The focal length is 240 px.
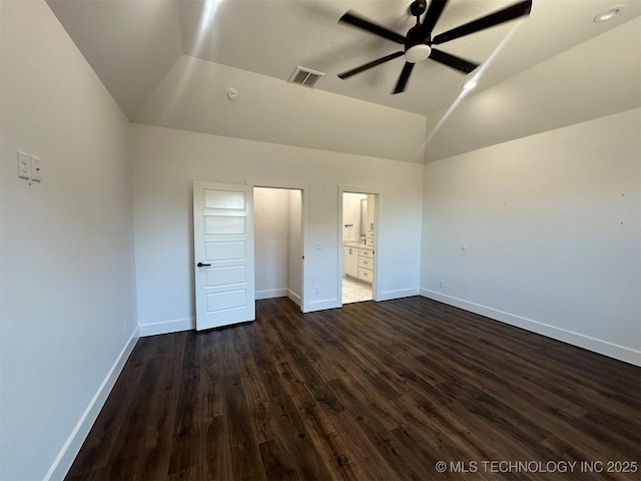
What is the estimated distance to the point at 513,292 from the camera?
371 cm

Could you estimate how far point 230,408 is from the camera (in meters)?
2.01

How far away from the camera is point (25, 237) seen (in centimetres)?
119

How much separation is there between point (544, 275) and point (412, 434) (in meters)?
3.08

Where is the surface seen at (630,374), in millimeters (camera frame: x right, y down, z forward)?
(3169, 1367, 2482)

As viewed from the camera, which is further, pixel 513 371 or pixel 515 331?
pixel 515 331

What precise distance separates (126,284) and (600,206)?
5.64 meters

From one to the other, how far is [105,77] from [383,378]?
3766mm

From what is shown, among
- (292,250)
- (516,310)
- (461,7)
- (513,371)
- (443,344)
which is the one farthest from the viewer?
(292,250)

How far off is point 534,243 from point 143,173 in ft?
18.0

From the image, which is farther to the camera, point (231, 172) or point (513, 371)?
point (231, 172)

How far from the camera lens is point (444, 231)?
477 cm

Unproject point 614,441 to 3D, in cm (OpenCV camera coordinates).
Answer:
(207, 141, 171)

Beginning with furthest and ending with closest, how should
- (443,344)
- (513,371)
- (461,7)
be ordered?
(443,344), (513,371), (461,7)

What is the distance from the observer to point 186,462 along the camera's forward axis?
1542 mm

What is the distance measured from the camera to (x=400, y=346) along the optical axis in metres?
3.07

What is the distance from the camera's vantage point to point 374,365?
265 cm

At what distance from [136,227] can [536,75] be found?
521 cm

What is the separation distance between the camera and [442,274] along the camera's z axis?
15.8 ft

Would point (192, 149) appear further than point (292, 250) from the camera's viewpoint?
No

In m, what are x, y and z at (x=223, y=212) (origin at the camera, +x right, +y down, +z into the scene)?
(-1.41, -0.40, 3.55)

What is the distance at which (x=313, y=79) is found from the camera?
297cm

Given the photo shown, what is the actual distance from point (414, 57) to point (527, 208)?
2.92 meters
